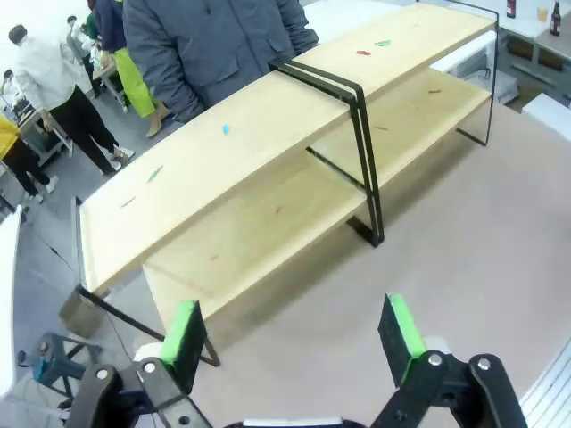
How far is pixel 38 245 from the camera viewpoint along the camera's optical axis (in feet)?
7.513

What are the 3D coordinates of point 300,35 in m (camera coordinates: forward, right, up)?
(0.892, 0.046, 0.569)

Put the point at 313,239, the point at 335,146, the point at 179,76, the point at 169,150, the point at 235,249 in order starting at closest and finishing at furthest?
1. the point at 169,150
2. the point at 313,239
3. the point at 235,249
4. the point at 335,146
5. the point at 179,76

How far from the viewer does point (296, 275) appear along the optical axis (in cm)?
66.6

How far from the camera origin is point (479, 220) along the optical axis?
601 millimetres

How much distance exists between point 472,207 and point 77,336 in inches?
83.48

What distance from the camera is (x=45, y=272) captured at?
2.035m

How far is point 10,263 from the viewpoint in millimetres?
1078

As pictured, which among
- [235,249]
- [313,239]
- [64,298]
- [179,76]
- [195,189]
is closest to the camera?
[195,189]

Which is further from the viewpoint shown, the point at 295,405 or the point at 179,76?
the point at 179,76

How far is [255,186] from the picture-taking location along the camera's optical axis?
62.9 cm

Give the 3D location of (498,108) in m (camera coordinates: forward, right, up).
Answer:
(0.758, 0.617, 0.321)

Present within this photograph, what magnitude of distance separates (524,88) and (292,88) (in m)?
2.368

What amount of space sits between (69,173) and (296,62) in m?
3.330

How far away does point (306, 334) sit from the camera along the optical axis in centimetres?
58.6

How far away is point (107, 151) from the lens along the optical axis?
238.8cm

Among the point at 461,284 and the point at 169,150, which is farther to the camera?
the point at 461,284

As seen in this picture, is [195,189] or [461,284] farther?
[461,284]

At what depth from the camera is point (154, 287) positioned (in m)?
0.554

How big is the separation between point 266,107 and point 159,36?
51.2 cm

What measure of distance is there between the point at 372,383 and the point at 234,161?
42.7cm

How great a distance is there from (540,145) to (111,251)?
3.146ft

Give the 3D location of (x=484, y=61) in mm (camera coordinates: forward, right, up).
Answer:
(1511, 1183, 935)
